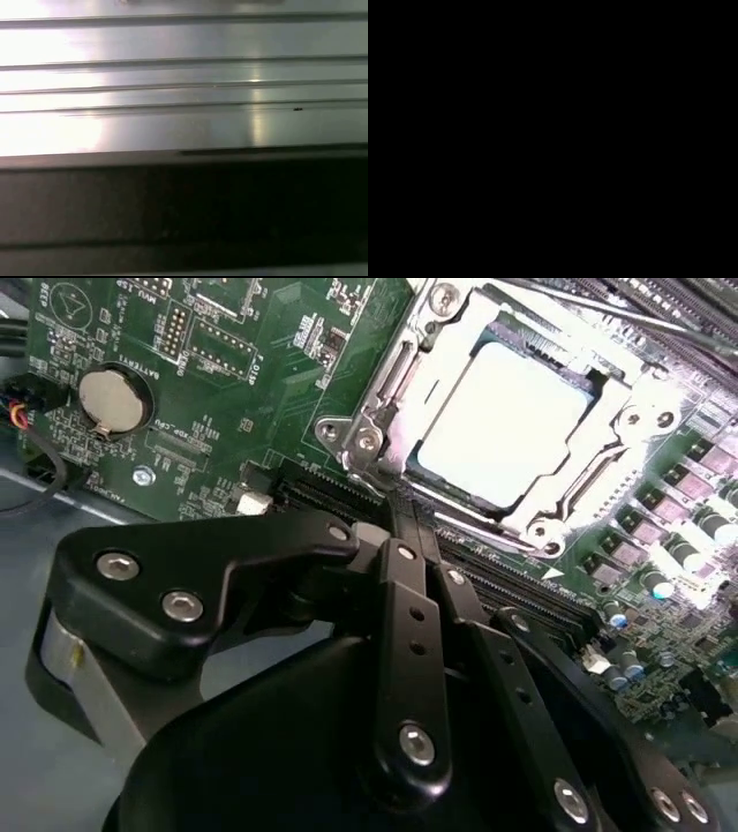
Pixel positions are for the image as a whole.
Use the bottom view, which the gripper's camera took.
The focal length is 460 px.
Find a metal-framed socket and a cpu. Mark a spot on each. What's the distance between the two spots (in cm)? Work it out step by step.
Metal-framed socket: at (381, 418), depth ≈ 14.6 cm
Cpu: at (506, 422), depth ≈ 14.1 cm
Offset in the image plane ≈ 3.9 cm
Depth offset = 14.6 - 14.1 = 0.5 cm
Total distance = √(offset in the image plane² + depth offset²) = √(3.9² + 0.5²) = 3.9 cm
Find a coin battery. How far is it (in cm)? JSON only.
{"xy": [114, 400], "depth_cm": 14.4}
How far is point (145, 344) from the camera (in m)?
0.141
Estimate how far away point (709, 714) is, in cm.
19.1
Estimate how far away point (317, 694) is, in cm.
7.4
